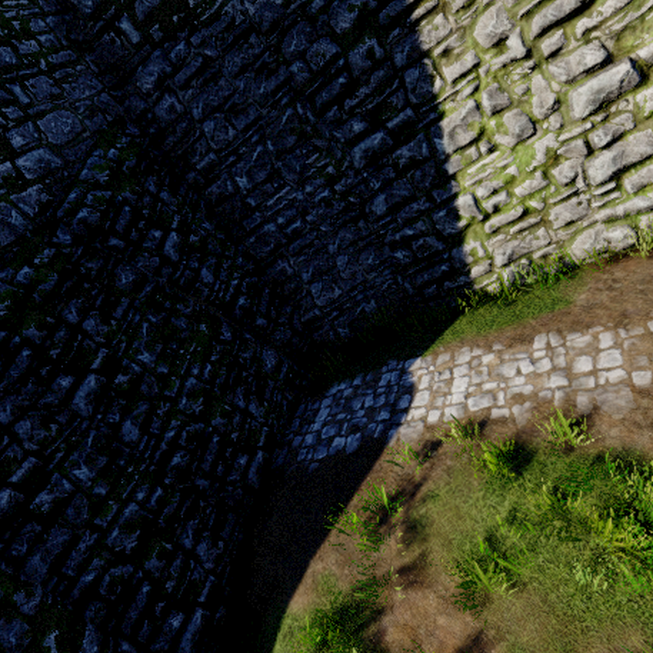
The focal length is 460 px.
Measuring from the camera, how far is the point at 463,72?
7.48 meters

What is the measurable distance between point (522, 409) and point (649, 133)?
4.65m

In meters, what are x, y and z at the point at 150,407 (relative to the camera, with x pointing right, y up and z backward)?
(-2.79, -1.31, -7.27)

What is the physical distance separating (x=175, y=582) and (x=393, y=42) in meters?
8.95

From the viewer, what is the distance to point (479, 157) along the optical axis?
800 cm

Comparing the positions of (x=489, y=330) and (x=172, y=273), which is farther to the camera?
(x=172, y=273)

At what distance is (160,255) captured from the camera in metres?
8.44

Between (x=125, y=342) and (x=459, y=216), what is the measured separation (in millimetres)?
6203

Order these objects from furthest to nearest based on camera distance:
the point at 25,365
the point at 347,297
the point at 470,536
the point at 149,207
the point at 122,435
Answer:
the point at 347,297 > the point at 149,207 > the point at 122,435 > the point at 25,365 > the point at 470,536

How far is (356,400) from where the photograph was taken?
334 inches

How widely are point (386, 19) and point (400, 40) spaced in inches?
15.2

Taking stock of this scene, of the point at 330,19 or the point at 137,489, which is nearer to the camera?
the point at 137,489

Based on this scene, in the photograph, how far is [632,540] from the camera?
449cm

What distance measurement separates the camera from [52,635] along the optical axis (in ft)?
16.3

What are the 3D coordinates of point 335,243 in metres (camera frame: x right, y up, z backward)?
(0.18, 1.70, -9.55)

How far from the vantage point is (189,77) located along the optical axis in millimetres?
8957

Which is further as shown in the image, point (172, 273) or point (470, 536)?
point (172, 273)

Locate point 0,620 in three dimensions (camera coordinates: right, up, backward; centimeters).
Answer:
(-341, -309, -474)

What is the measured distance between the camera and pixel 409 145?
8249mm

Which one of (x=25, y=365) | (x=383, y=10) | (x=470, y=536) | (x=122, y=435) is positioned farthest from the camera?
(x=383, y=10)

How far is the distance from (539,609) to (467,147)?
6913 millimetres

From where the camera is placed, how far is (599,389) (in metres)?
5.80

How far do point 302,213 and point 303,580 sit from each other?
22.0 ft
